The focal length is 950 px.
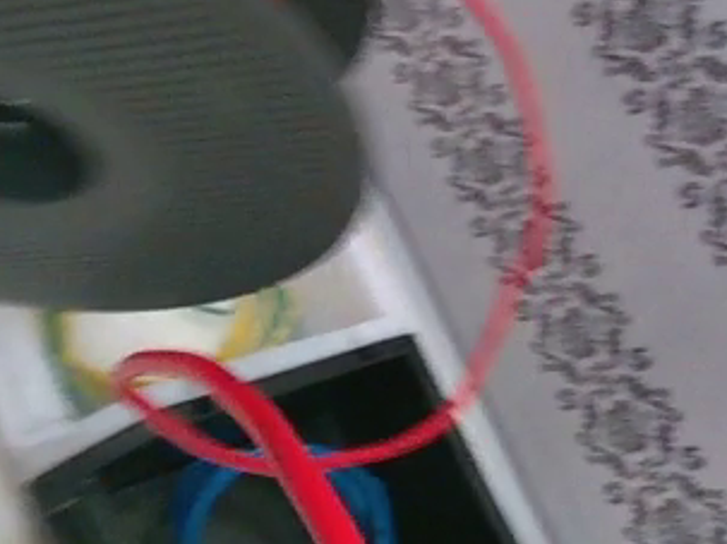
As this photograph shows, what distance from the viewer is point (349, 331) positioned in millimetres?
441

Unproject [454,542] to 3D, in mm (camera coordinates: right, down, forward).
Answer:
(43, 128, 447)

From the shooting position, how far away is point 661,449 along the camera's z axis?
1.691ft

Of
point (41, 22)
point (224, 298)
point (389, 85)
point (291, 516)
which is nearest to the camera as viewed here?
point (41, 22)

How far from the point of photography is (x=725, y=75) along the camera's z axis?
46.2 centimetres

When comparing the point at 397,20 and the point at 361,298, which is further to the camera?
the point at 397,20

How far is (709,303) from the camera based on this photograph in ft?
1.589

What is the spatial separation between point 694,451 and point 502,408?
5.17 inches

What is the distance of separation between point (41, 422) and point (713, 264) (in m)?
0.330

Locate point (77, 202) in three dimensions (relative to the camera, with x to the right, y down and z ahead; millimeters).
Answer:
(-76, -19, 257)

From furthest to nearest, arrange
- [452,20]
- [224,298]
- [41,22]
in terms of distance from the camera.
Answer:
[452,20], [224,298], [41,22]

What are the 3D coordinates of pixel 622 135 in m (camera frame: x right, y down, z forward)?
(0.142, -0.075, 0.510)

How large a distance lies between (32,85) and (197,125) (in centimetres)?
3.7

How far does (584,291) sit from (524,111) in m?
0.112

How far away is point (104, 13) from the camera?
18.9 centimetres

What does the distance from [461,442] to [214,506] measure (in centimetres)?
11.9

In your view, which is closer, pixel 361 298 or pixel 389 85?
pixel 361 298

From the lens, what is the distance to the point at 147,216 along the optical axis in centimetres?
26.2

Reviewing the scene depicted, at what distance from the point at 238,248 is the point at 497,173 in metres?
0.326

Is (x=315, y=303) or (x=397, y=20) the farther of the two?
(x=397, y=20)

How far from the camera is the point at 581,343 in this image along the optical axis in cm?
54.6

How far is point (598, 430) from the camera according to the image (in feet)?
1.787

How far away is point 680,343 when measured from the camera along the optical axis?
499 millimetres
